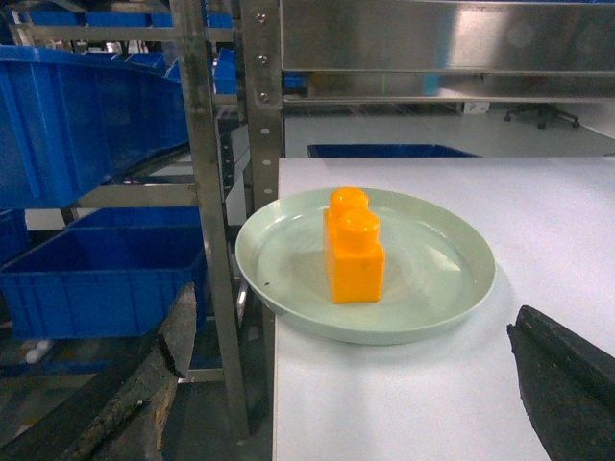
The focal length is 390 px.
Query: Say whether the arm needs to shift left or right to align with the green plate.
Result: Right
Query: Left of the end effector or right of it, where's the yellow block?
Result: Right
Query: What is the forward (approach-axis) distance from the jaw tips to the yellow block, in meters?
Result: Approx. 0.139m
Query: Is the green plate beyond where the jaws end up after a 0.3m advance along their pointing direction? Answer yes or no.
Result: No
